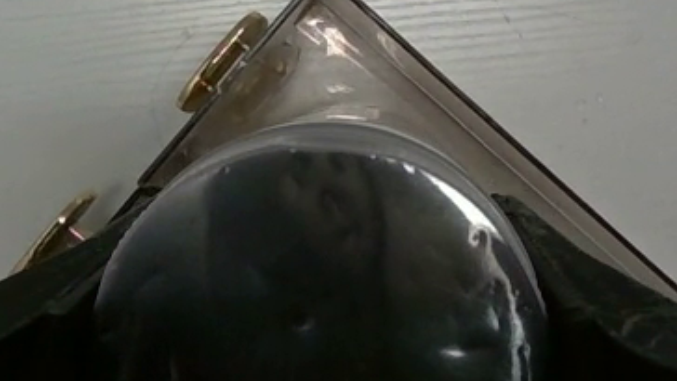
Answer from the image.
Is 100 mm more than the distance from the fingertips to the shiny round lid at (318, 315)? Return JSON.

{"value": true}

